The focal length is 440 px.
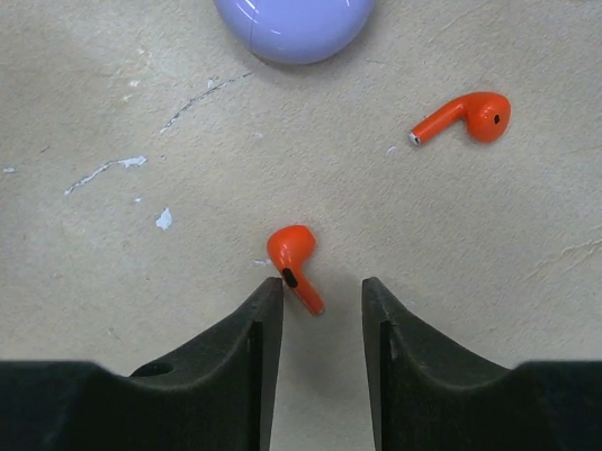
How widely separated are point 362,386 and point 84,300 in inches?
4.18

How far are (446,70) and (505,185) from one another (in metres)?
0.045

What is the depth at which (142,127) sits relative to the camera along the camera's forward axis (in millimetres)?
151

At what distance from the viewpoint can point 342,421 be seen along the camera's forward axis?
167 mm

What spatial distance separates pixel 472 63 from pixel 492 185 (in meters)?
0.042

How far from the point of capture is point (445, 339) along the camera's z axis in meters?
0.091

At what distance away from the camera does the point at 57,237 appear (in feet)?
0.514

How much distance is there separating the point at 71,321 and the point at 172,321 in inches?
1.43

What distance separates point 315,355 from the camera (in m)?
0.163

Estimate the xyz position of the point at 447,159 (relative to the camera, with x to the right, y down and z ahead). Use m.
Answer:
(0.051, -0.023, 0.151)

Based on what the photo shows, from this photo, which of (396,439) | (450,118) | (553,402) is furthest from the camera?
(450,118)

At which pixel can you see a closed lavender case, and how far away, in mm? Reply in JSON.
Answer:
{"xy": [293, 3], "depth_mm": 126}

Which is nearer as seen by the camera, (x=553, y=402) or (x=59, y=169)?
(x=553, y=402)

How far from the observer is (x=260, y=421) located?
0.302 ft

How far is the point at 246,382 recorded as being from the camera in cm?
8.0

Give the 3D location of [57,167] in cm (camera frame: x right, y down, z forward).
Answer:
(-8.2, -2.0, 15.3)

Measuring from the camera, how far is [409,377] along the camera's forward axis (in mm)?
70
